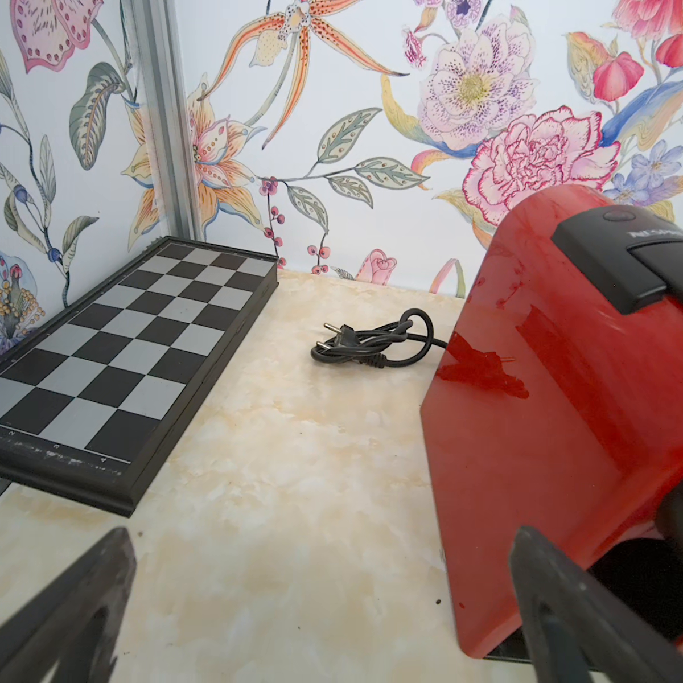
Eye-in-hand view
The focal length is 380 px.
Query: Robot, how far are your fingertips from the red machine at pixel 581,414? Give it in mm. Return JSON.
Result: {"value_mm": 118}
